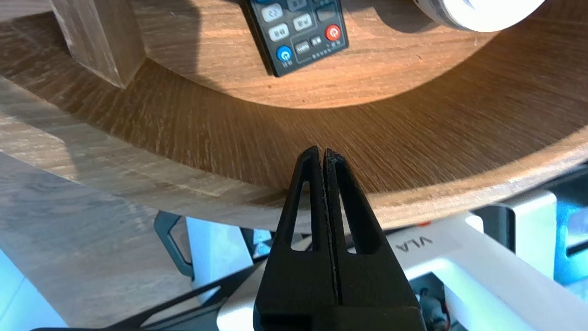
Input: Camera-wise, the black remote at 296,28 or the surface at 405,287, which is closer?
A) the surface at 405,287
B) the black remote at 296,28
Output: A) the surface at 405,287
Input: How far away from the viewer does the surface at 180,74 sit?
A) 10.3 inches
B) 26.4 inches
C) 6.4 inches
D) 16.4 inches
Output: C) 6.4 inches
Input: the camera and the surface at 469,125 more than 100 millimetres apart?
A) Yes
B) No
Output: A) Yes
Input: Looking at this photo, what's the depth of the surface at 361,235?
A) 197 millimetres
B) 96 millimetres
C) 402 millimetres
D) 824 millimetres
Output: B) 96 millimetres
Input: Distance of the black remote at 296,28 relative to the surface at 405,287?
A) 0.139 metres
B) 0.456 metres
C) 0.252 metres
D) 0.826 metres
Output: A) 0.139 metres
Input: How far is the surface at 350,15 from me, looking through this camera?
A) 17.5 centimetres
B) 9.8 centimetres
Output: A) 17.5 centimetres
